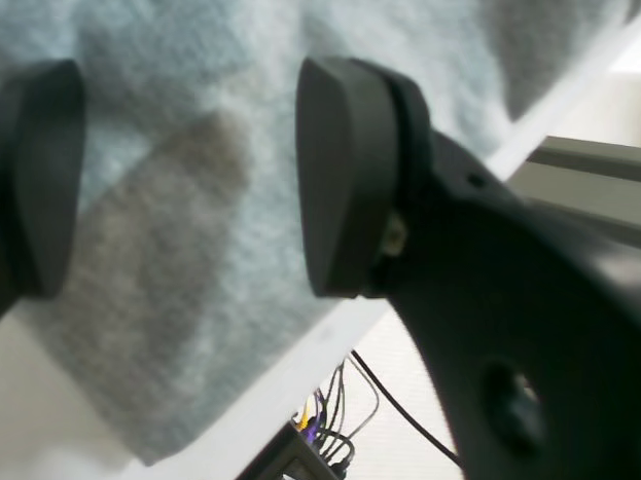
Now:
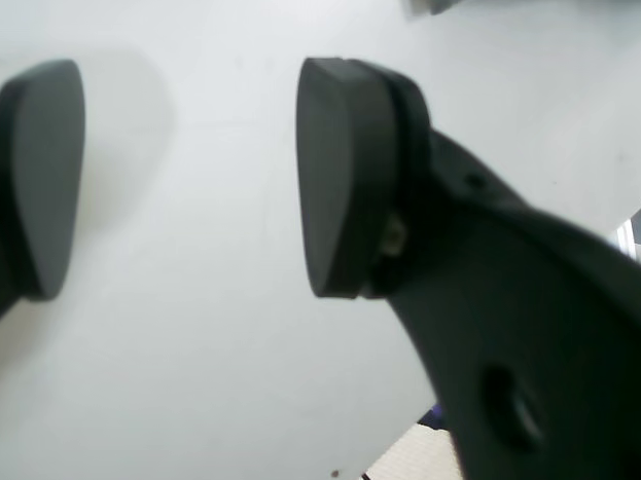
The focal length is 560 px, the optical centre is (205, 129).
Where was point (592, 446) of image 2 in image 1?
on the gripper
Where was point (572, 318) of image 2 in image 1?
on the gripper
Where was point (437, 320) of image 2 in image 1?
on the gripper
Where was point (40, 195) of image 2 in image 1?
on the gripper
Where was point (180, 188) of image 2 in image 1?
out of view
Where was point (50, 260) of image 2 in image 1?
on the gripper
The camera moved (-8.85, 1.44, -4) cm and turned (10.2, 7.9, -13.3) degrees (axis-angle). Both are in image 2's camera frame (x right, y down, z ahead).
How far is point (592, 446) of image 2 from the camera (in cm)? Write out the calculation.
Match in image 1: it moves with the camera, so can't triangulate
Estimated depth ≈ 5.7 cm
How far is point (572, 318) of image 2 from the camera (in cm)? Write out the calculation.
Match in image 1: it moves with the camera, so can't triangulate
Estimated depth ≈ 6.0 cm
